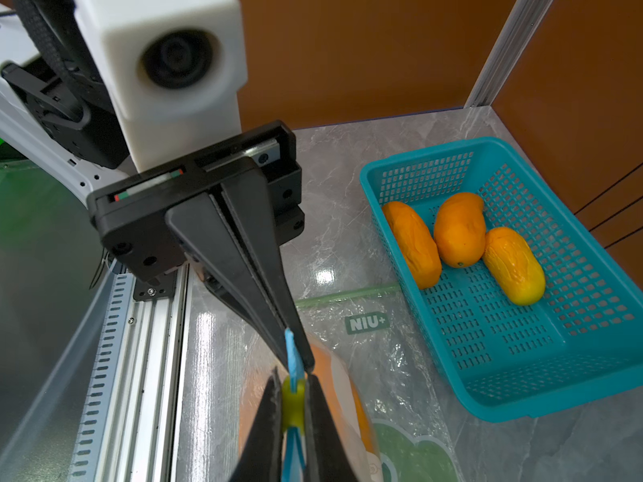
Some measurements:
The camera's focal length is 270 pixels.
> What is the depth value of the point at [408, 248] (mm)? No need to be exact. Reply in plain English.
Somewhere near 431 mm.
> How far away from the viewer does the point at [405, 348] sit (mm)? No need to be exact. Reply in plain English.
Roughly 424 mm from the viewpoint.
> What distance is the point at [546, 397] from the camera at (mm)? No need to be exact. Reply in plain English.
Roughly 308 mm.
